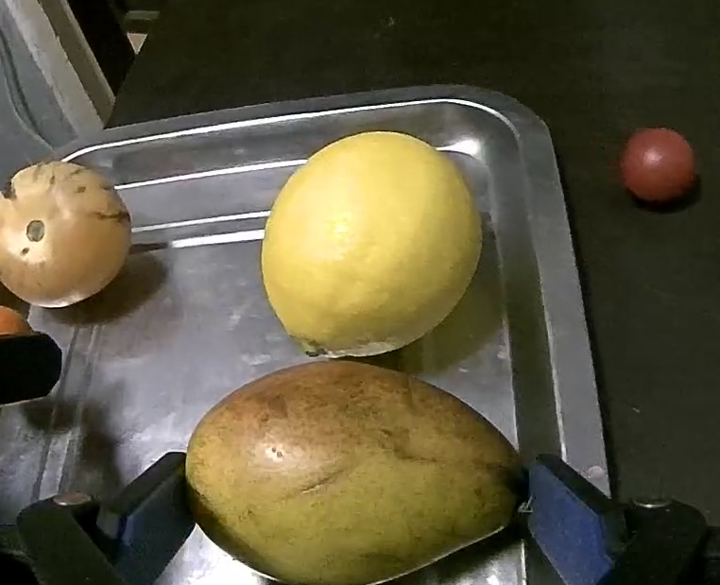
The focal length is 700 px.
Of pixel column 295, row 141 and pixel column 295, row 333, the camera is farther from pixel column 295, row 141.
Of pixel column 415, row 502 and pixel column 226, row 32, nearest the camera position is pixel column 415, row 502.
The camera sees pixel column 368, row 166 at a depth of 6.8 inches.
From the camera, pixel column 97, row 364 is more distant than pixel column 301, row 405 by 3.6 inches.
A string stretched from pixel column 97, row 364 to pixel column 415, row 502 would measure 5.4 inches.
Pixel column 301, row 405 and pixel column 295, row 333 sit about 2.1 inches from each other.
